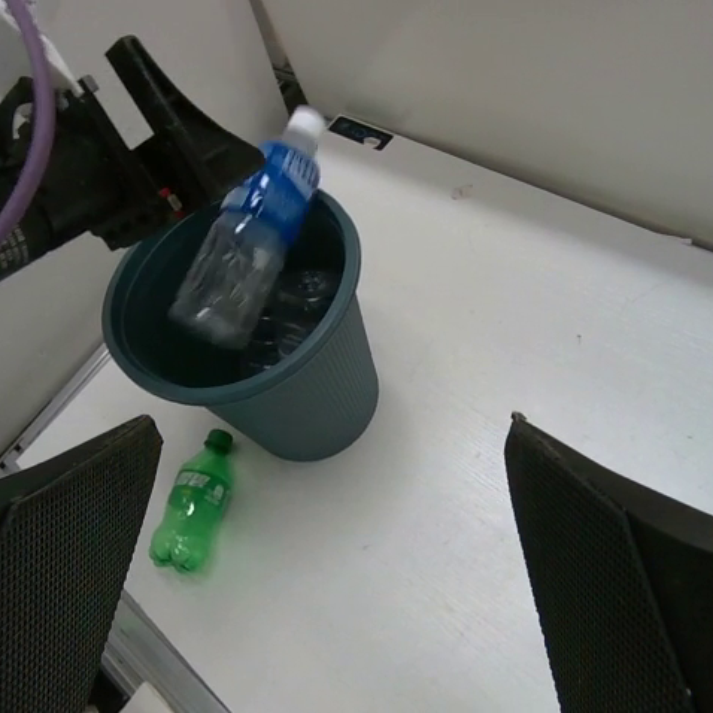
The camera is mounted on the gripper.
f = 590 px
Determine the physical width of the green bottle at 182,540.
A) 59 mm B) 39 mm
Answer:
A
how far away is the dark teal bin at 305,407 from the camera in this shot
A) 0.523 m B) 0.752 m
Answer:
A
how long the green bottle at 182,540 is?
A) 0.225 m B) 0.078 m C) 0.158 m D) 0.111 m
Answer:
C
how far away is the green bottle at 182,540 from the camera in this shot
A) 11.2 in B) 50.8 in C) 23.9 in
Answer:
C
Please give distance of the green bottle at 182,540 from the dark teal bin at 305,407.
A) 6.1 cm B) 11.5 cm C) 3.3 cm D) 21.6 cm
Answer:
D
